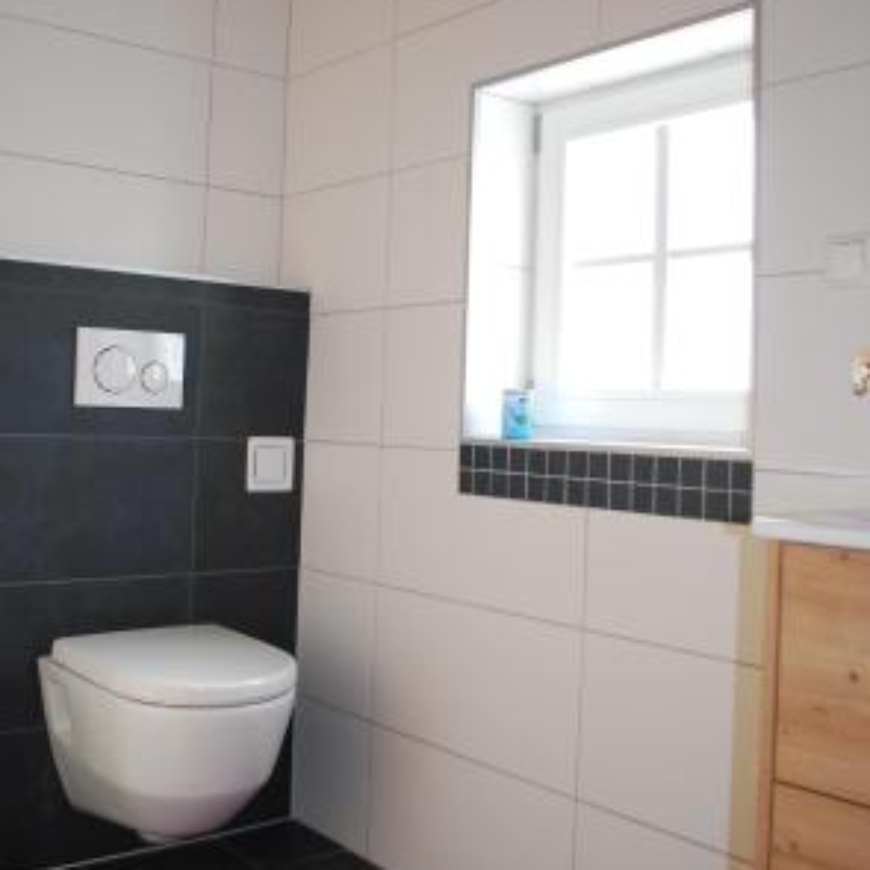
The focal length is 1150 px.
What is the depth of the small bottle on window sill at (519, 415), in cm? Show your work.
Endpoints: (516, 388), (516, 442)
Real span ≈ 10.4 cm
Span in pixels = 442 - 388 = 54 px
Depth = focal length · real span / span in pixels = 1150 · 10.4 / 54 = 221.5 cm
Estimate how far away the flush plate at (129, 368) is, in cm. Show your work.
Endpoints: (74, 368), (185, 368)
Real span ≈ 23.3 cm
Span in pixels = 185 - 74 = 111 px
Depth = focal length · real span / span in pixels = 1150 · 23.3 / 111 = 241.4 cm
